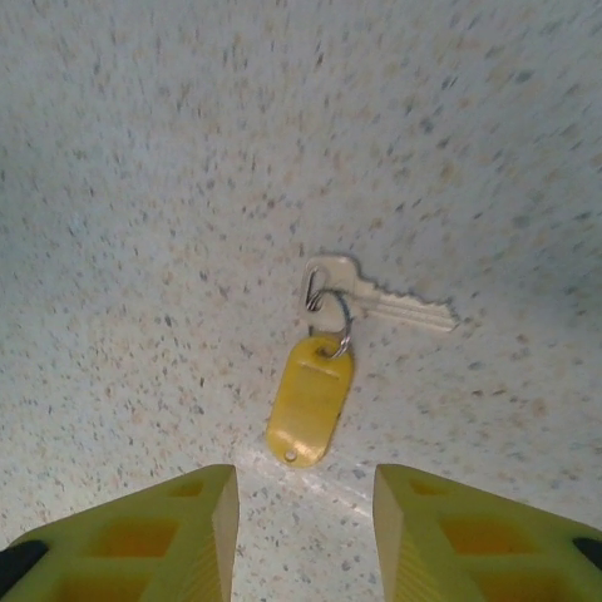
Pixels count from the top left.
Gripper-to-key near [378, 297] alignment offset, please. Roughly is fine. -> right by 24 mm, then up by 5 mm
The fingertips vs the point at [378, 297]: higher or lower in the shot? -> lower
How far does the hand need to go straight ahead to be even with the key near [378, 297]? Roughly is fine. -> approximately 74 mm
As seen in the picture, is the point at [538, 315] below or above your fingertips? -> above
